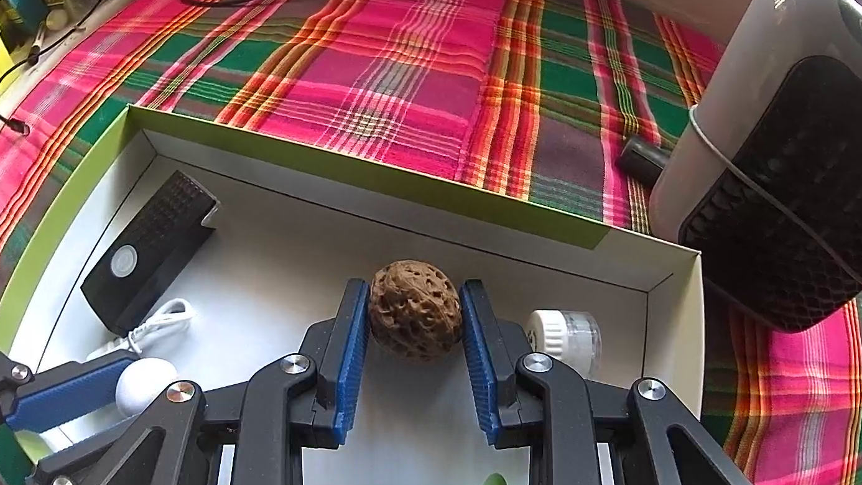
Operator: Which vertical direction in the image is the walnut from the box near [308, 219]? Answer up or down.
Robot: down
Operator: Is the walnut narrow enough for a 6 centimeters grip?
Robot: Yes
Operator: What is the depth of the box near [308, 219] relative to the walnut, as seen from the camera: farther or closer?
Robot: farther
